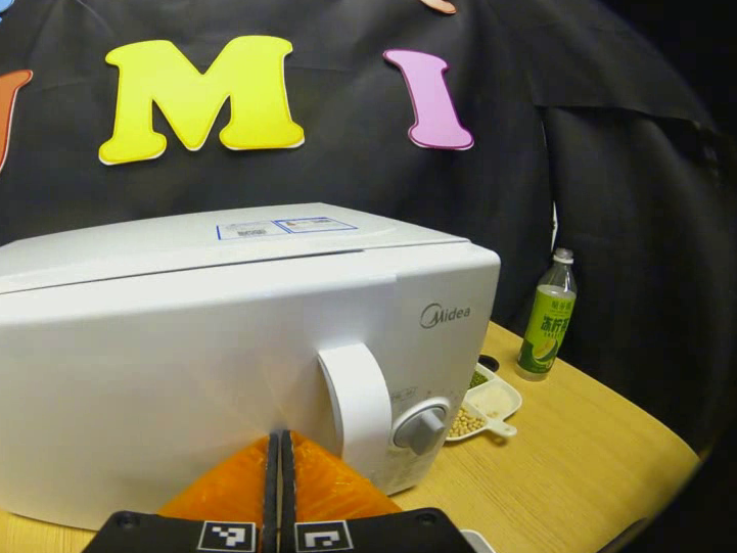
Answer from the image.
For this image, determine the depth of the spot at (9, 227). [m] 0.255 m
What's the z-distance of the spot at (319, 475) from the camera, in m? 0.095 m
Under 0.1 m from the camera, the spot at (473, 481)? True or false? false
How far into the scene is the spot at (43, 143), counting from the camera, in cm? 26.6 cm
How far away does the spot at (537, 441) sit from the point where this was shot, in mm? 293 mm
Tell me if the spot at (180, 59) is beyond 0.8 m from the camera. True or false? false
